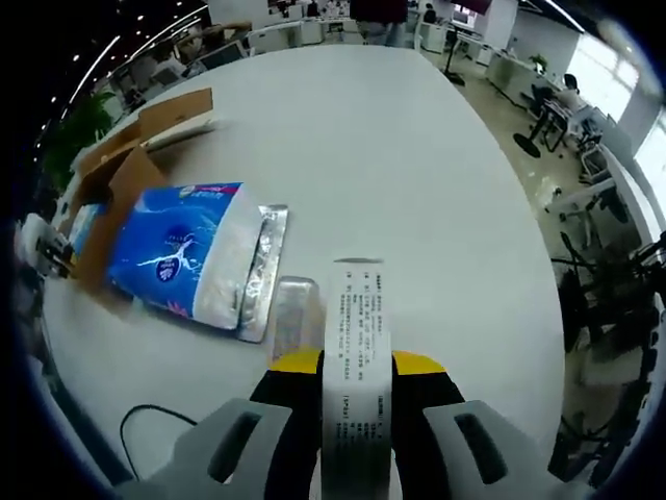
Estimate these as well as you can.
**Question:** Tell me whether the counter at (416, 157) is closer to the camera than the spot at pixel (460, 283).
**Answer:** no

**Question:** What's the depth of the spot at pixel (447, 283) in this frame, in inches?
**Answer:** 6.6 inches

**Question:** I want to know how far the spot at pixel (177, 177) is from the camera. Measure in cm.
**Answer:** 22.7 centimeters

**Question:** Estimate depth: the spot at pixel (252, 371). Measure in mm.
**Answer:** 140 millimeters

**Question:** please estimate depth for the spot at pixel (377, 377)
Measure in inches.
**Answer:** 3.1 inches

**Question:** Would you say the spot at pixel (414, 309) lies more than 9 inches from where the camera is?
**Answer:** no

